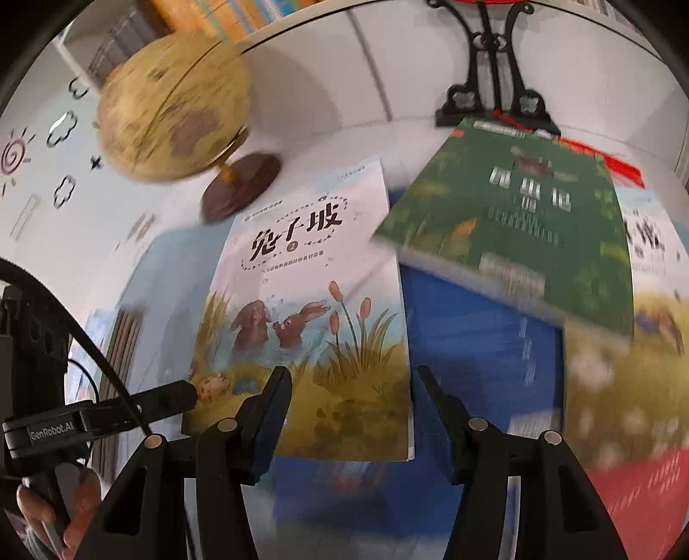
The range from the camera to the black ornamental stand located at (x=495, y=99) is 19.1 centimeters.
Measured from the camera, the blue book located at (x=478, y=345) is 11.4 centimeters away.
The surface at (x=401, y=326) appears at a camera distance of 12.9 centimeters.
The estimated depth of the surface at (x=544, y=269) from the camera is 11.3 centimeters.
